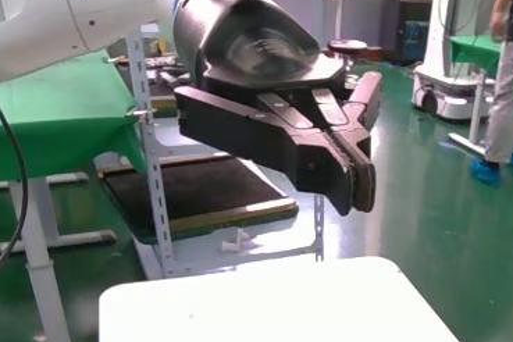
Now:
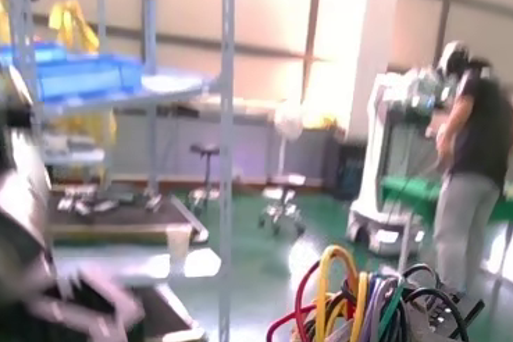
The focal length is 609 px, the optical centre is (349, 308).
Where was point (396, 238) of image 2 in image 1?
[466, 101]
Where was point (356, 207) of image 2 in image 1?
[422, 71]
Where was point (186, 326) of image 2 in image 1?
[277, 194]
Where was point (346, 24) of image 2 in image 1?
out of view
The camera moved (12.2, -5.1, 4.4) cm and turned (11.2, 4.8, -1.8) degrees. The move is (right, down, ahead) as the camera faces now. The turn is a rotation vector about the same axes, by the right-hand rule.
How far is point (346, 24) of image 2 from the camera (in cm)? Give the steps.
Match in image 1: out of view, so can't triangulate
Depth ≈ 516.6 cm
